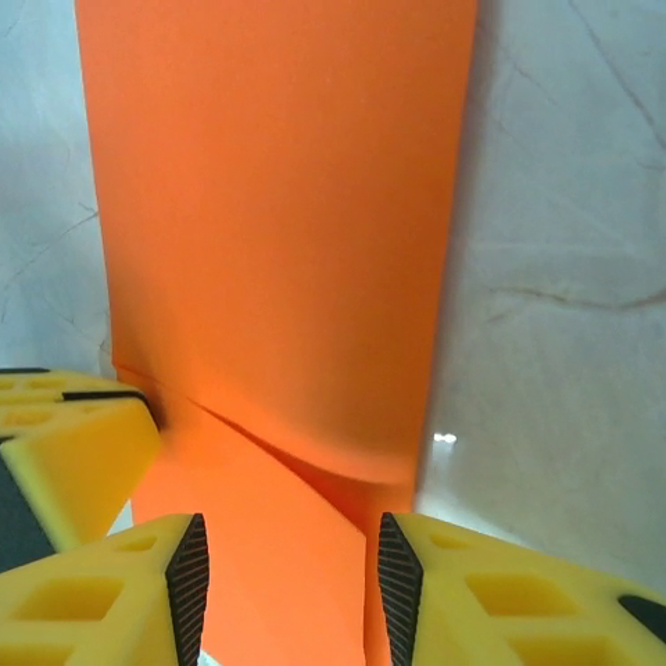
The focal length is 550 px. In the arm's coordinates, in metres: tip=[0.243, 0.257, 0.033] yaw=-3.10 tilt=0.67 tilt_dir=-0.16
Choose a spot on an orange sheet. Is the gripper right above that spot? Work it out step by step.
Orange sheet: pixel (276, 139)
Spot straight below the gripper: (364, 476)
Error right in the picture ≈ -0.020 m
Error up in the picture ≈ 0.065 m
Picture right, in the arm's axes = (cos(yaw), sin(yaw)) = (cos(-3.10), sin(-3.10)) = (-0.999, -0.042)
Picture up, in the arm's axes = (-sin(yaw), cos(yaw)) = (0.042, -0.999)
Move = error right * picture right + error up * picture up = -0.020 * (-0.999, -0.042) + 0.065 * (0.042, -0.999) = (0.023, -0.064) m
Target = tip + move = (0.243, 0.257) + (0.023, -0.064) = (0.266, 0.193) m
Distance to move = sqrt(0.023^2 + (-0.064)^2) = 0.068 m
Lined up (within 0.02 m)? 0.068 >= 0.02, so no
